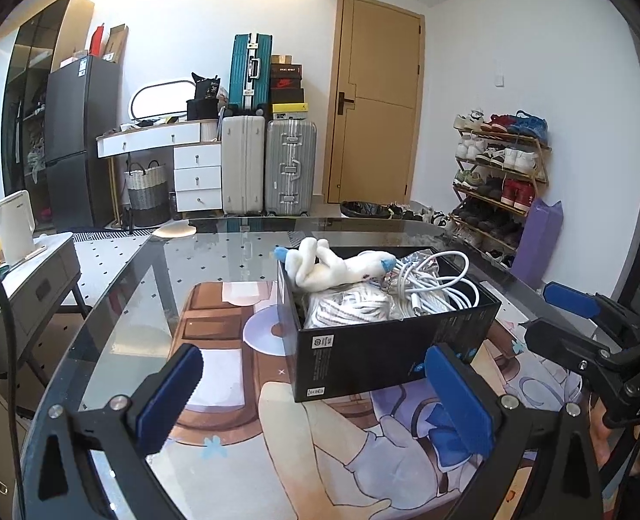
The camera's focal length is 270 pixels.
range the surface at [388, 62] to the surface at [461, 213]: 1.6 meters.
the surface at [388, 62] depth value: 2.0 meters.
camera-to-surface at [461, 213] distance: 1.7 meters.
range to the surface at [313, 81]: 1.9 meters.
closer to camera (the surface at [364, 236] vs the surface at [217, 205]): The surface at [364, 236].
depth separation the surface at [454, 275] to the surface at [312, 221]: 0.3 meters.
